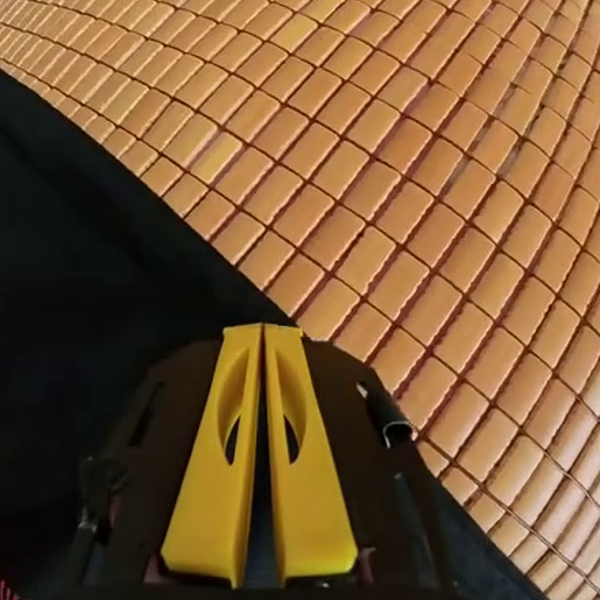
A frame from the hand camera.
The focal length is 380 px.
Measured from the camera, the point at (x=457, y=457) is 0.21 m away.
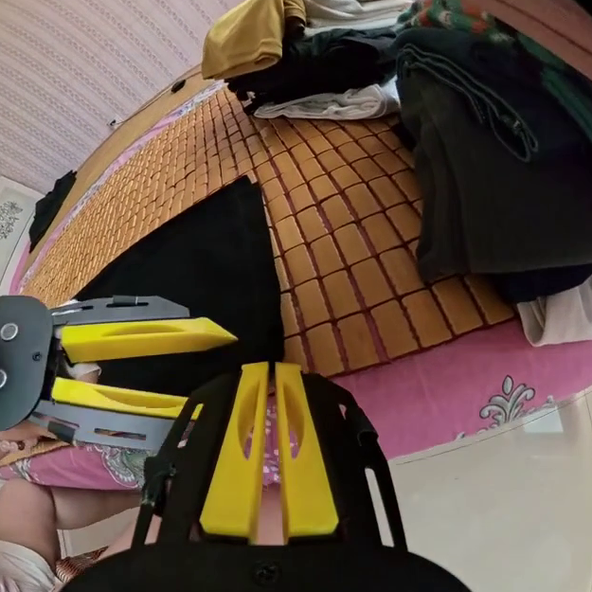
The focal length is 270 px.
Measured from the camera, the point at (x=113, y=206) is 0.60 m away.
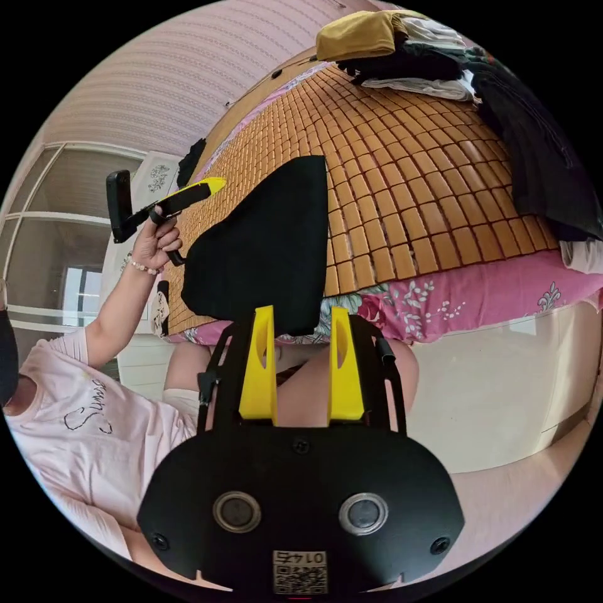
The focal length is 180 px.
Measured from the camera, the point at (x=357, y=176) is 0.22 m away.
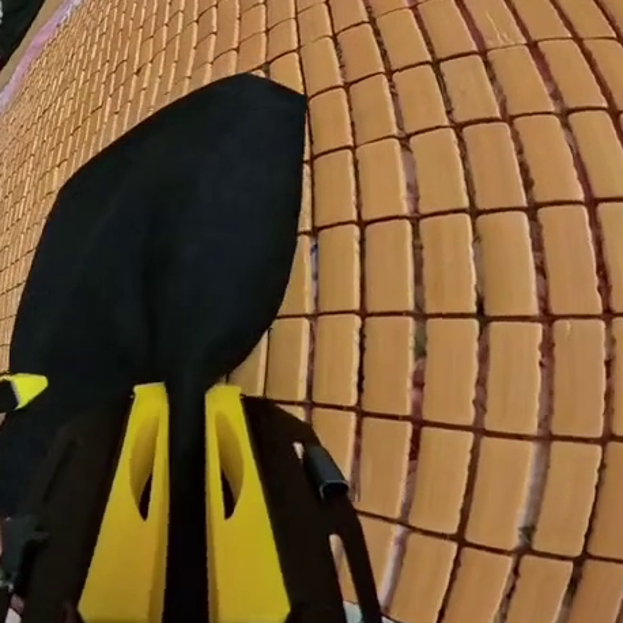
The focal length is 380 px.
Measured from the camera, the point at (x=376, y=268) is 0.17 m away.
